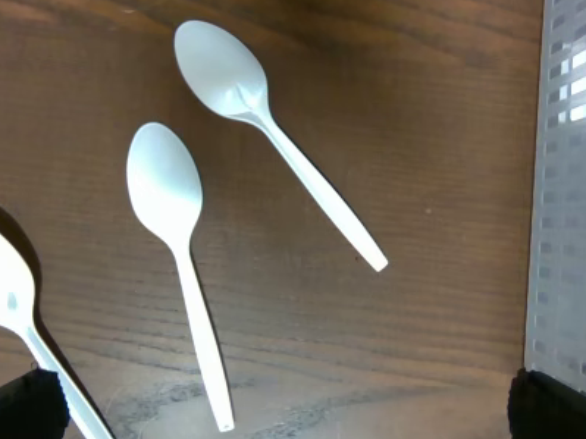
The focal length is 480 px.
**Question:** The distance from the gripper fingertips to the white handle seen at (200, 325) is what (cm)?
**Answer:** 16.6

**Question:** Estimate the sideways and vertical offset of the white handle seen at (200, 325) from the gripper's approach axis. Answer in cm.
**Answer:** left: 4.3 and down: 8.7

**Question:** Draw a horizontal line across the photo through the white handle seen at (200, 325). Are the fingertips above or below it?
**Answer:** below

